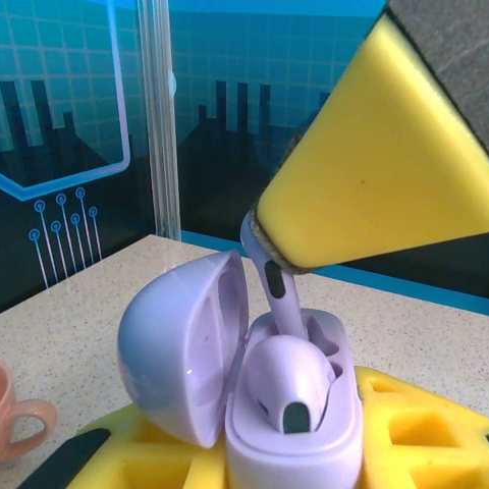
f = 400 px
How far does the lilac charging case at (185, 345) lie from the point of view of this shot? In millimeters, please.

62 mm.

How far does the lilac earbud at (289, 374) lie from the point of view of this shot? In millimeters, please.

63 mm.

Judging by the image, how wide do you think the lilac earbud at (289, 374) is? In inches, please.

0.6 in.

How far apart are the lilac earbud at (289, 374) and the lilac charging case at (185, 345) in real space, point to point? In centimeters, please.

1.7 cm.

